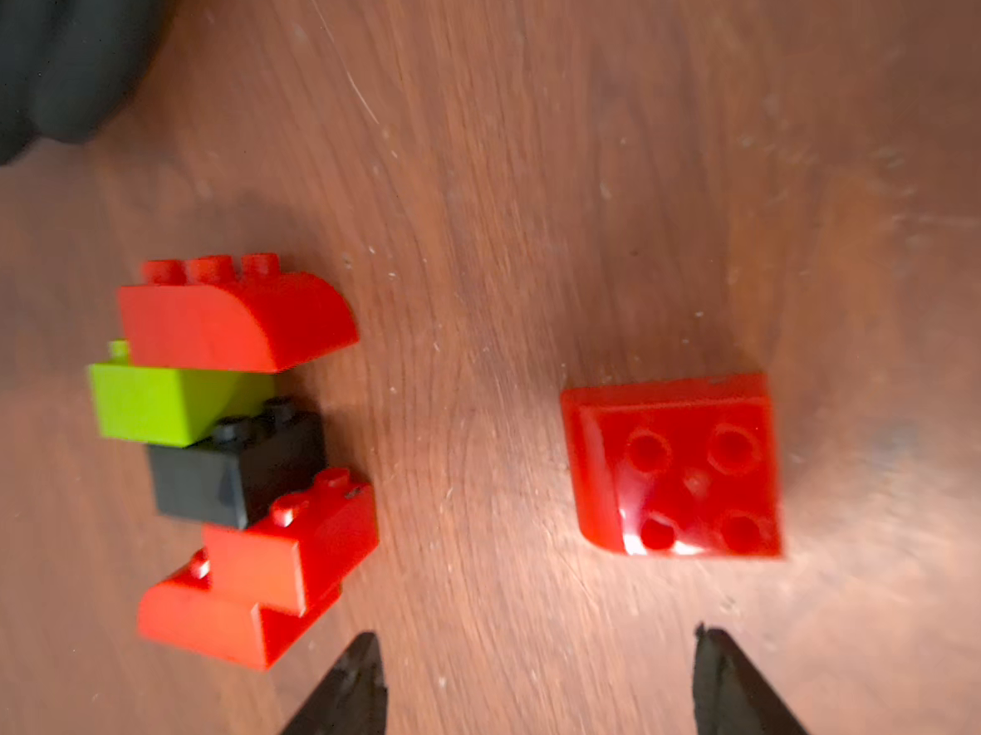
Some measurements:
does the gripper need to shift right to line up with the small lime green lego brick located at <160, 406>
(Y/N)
N

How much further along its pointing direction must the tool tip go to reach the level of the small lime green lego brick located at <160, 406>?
5.7 cm forward.

